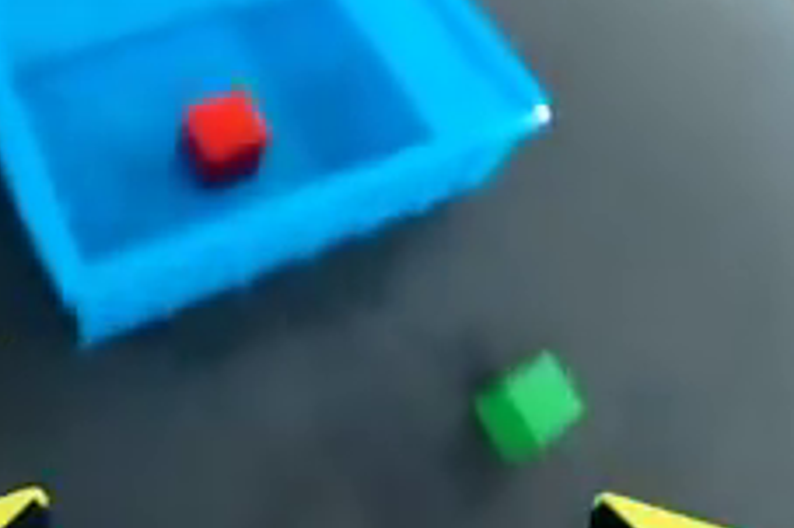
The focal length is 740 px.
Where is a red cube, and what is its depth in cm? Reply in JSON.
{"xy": [229, 131], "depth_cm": 32.2}
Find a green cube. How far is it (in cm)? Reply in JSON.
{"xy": [533, 407], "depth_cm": 29.9}
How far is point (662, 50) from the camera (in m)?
0.509
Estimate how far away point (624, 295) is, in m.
0.380
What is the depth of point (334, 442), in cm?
29.8
